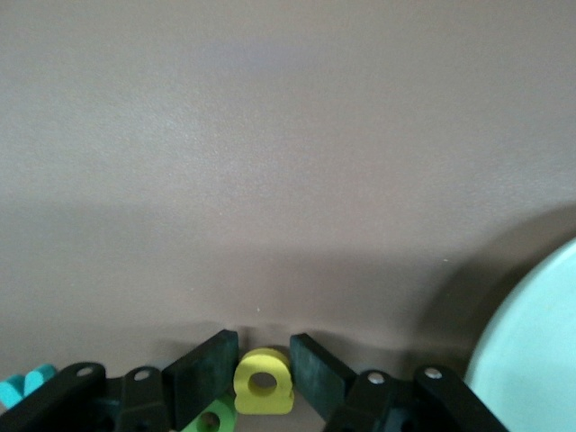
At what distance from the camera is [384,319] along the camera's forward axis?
0.513 feet

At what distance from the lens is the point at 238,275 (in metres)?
0.160

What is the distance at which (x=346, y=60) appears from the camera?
157mm

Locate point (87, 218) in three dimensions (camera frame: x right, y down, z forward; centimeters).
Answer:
(-9.5, 0.0, 16.3)

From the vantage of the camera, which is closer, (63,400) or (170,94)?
(63,400)

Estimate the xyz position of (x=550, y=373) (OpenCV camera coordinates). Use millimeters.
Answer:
(107, 64, 142)

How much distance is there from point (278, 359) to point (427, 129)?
0.387ft

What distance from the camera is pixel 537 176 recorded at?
15.3 centimetres

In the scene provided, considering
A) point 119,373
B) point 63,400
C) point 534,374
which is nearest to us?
point 63,400

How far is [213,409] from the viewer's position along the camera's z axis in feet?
0.397

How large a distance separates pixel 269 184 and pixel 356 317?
0.072 metres

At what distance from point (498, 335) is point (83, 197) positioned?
7.32 inches

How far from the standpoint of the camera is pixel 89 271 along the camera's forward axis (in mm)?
163

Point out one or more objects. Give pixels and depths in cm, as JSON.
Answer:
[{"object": "yellow letter", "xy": [265, 380], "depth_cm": 14.7}]

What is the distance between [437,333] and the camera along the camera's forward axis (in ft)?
0.507

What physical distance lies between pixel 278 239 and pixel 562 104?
14.0 centimetres

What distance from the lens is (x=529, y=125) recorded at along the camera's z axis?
0.154m
